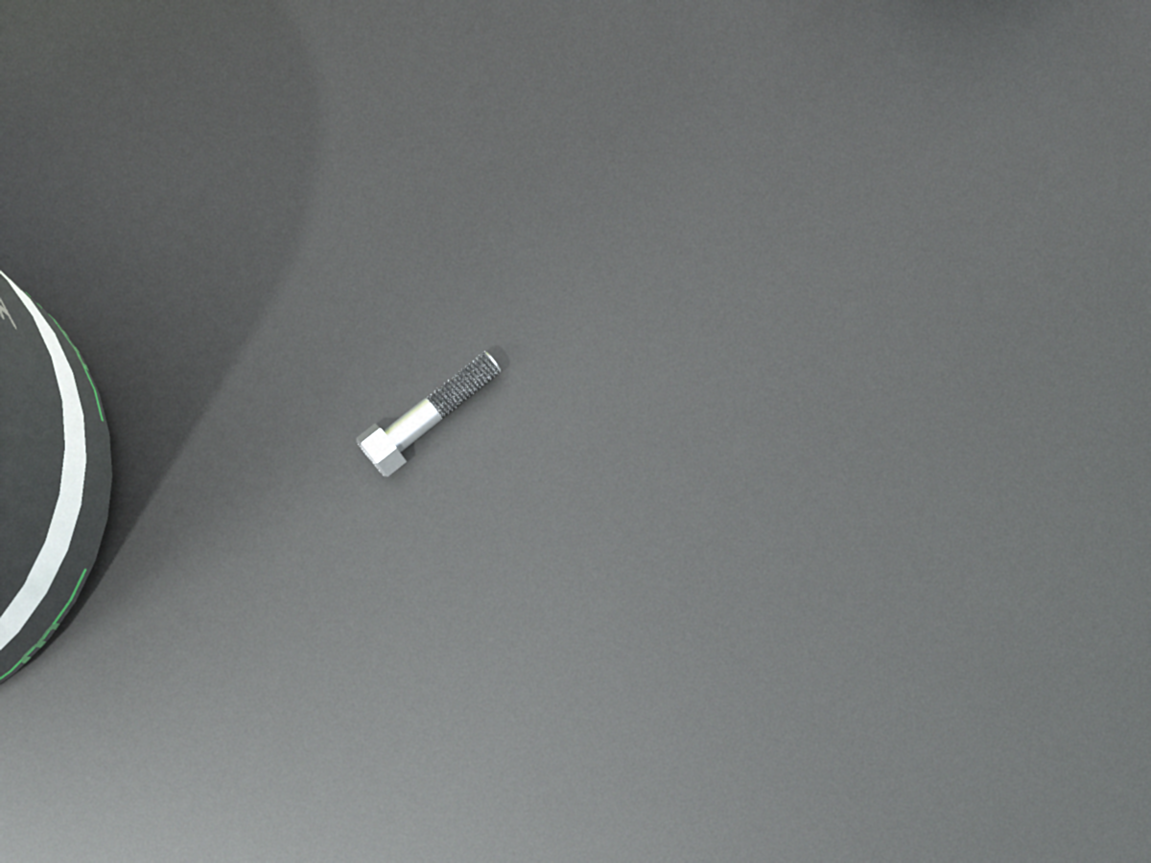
Camera distance of the bolt at <424, 415>? Tell me briefly.
Answer: Estimated at 284 mm.
Camera distance of the spot at <33, 596>? Tell me briefly.
Answer: Estimated at 258 mm.
Camera distance of the spot at <456, 399>? Tell me briefly.
Answer: Estimated at 286 mm.
Camera distance of the spot at <1031, 818>? Tell me briefly.
Answer: Estimated at 276 mm.
Camera distance of the spot at <65, 367>? Tell me briefly.
Answer: Estimated at 266 mm.
Camera distance of the spot at <22, 180>? Tell me briefly.
Answer: Estimated at 299 mm.
